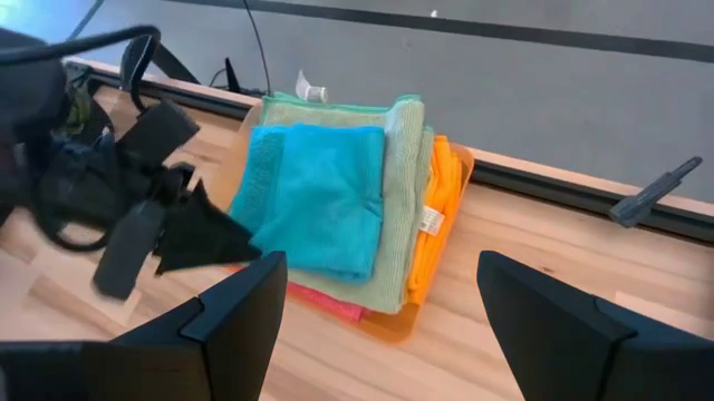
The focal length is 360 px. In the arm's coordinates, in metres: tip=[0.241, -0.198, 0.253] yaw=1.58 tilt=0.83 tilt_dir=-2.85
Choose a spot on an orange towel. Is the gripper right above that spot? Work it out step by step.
Orange towel: pixel (442, 194)
Where the gripper would land: (449, 336)
Error right in the image ≈ 0.010 m
Error up in the image ≈ 0.116 m
Image right, in the arm's axes = (cos(yaw), sin(yaw)) = (cos(1.58), sin(1.58)) = (-0.009, 1.000)
Image up, in the arm's axes = (-sin(yaw), cos(yaw)) = (-1.000, -0.009)
Move = error right · image right + error up · image up = 0.010 · (-0.009, 1.000) + 0.116 · (-1.000, -0.009) = (-0.116, 0.009) m
Target = tip + move = (0.241, -0.198) + (-0.116, 0.009) = (0.125, -0.189) m
Distance to move = √((-0.116)² + 0.009²) = 0.116 m
Lined up (within 0.02 m)? 0.116 ≥ 0.02, so no
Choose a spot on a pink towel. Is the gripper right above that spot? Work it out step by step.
Pink towel: pixel (340, 307)
Where the gripper would land: (449, 336)
Error right in the image ≈ -0.090 m
Error up in the image ≈ 0.022 m
Image right, in the arm's axes = (cos(yaw), sin(yaw)) = (cos(1.58), sin(1.58)) = (-0.009, 1.000)
Image up, in the arm's axes = (-sin(yaw), cos(yaw)) = (-1.000, -0.009)
Move = error right · image right + error up · image up = -0.090 · (-0.009, 1.000) + 0.022 · (-1.000, -0.009) = (-0.021, -0.090) m
Target = tip + move = (0.241, -0.198) + (-0.021, -0.090) = (0.220, -0.288) m
Distance to move = √((-0.021)² + (-0.090)²) = 0.092 m
Lined up (within 0.02 m)? 0.092 ≥ 0.02, so no
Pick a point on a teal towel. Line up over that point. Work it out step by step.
Teal towel: pixel (308, 199)
Where the gripper would land: (449, 336)
Error right in the image ≈ -0.115 m
Error up in the image ≈ 0.119 m
Image right, in the arm's axes = (cos(yaw), sin(yaw)) = (cos(1.58), sin(1.58)) = (-0.009, 1.000)
Image up, in the arm's axes = (-sin(yaw), cos(yaw)) = (-1.000, -0.009)
Move = error right · image right + error up · image up = -0.115 · (-0.009, 1.000) + 0.119 · (-1.000, -0.009) = (-0.118, -0.116) m
Target = tip + move = (0.241, -0.198) + (-0.118, -0.116) = (0.123, -0.314) m
Distance to move = √((-0.118)² + (-0.116)²) = 0.165 m
Lined up before moving (within 0.02 m)? 0.165 ≥ 0.02, so no
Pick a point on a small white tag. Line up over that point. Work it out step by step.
Small white tag: pixel (432, 217)
Where the gripper would land: (449, 336)
Error right in the image ≈ -0.001 m
Error up in the image ≈ 0.094 m
Image right, in the arm's axes = (cos(yaw), sin(yaw)) = (cos(1.58), sin(1.58)) = (-0.009, 1.000)
Image up, in the arm's axes = (-sin(yaw), cos(yaw)) = (-1.000, -0.009)
Move = error right · image right + error up · image up = -0.001 · (-0.009, 1.000) + 0.094 · (-1.000, -0.009) = (-0.094, -0.002) m
Target = tip + move = (0.241, -0.198) + (-0.094, -0.002) = (0.147, -0.200) m
Distance to move = √((-0.094)² + (-0.002)²) = 0.094 m
Lined up before moving (within 0.02 m)? 0.094 ≥ 0.02, so no
